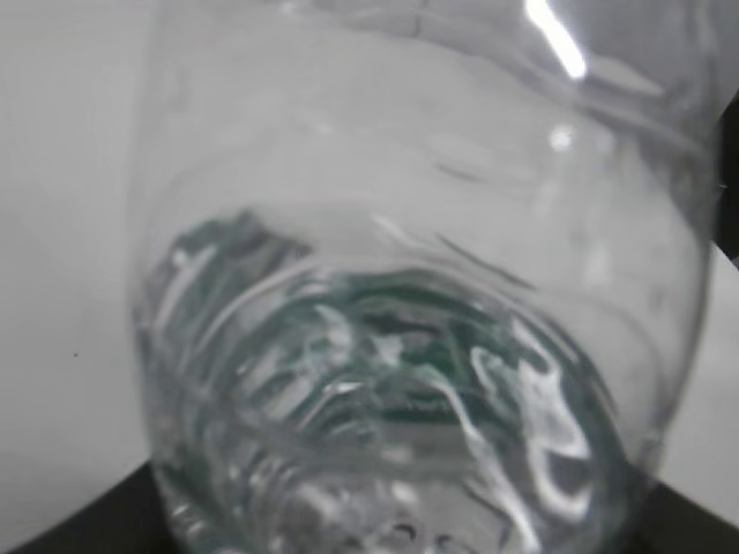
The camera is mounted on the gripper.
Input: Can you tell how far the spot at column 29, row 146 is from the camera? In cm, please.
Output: roughly 23.7cm
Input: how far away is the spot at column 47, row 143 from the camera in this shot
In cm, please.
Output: roughly 24.3cm
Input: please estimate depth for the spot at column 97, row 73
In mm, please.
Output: roughly 281mm
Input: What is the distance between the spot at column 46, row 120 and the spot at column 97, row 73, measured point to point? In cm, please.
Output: roughly 4.4cm
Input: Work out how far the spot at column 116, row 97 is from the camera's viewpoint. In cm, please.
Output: roughly 27.7cm
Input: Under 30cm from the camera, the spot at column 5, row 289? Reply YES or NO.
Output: YES
